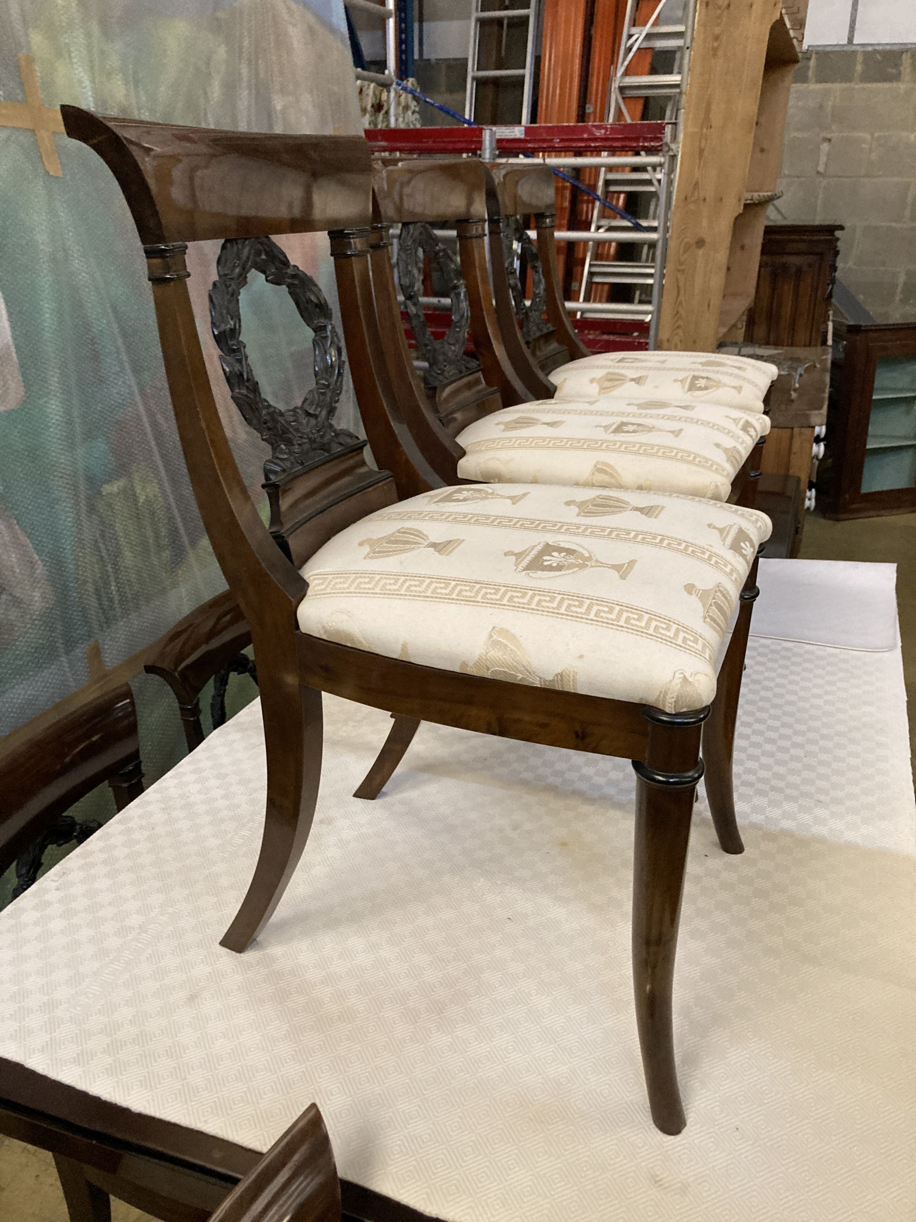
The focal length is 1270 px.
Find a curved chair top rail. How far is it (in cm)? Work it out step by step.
Pixel: (227, 178)
Edges: (66, 131), (369, 197)
Size in the image = √((369 − 66)² + (197 − 131)²) = 310 px
Actual size ≈ 27.2 cm
Distance = focal length × actual size ÷ size in the image = 1270 × 27.2 ÷ 310 = 111.4 cm
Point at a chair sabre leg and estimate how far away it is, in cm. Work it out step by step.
Pixel: (662, 901)
Edges: (658, 1128), (669, 714)
Size in the image = √((669 − 658)² + (1128 − 714)²) = 414 px
Actual size ≈ 35.4 cm
Distance = focal length × actual size ÷ size in the image = 1270 × 35.4 ÷ 414 = 108.6 cm
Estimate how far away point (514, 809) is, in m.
1.616
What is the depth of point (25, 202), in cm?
160.0
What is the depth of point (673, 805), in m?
1.058
